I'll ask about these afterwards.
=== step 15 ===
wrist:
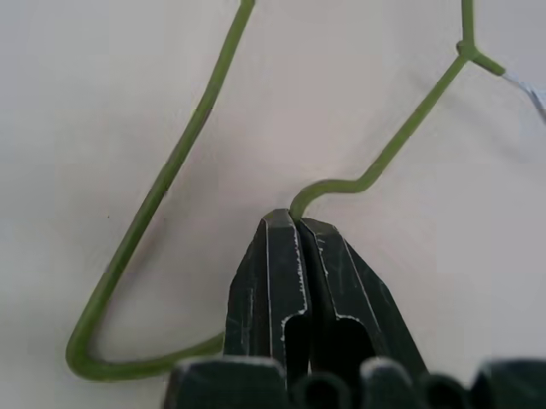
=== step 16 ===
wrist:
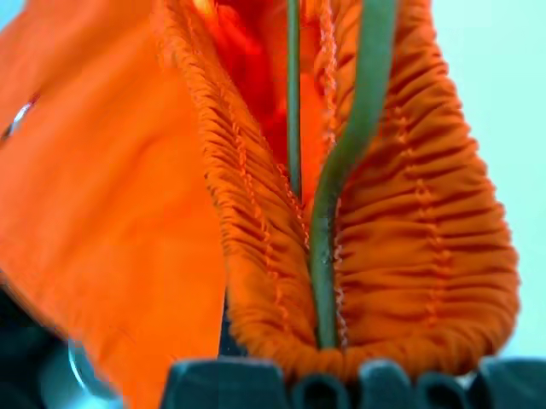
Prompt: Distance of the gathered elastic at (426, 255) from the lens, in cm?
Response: 9.9 centimetres

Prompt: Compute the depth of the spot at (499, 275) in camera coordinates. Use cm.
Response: 9.1 centimetres

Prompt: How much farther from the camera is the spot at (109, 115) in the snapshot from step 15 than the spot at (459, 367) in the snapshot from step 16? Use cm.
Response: 2.6 centimetres

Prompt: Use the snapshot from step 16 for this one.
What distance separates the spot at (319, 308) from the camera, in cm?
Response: 10.0 centimetres

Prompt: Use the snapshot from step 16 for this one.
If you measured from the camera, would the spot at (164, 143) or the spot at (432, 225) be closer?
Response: the spot at (432, 225)

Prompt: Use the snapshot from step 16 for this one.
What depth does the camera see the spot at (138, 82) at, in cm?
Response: 18.3 centimetres

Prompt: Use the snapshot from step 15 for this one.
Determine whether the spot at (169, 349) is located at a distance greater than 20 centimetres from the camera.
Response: no

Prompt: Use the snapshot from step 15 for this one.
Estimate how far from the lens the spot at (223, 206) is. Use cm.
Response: 10.7 centimetres

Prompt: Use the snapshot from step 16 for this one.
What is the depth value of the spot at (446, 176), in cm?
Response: 10.3 centimetres

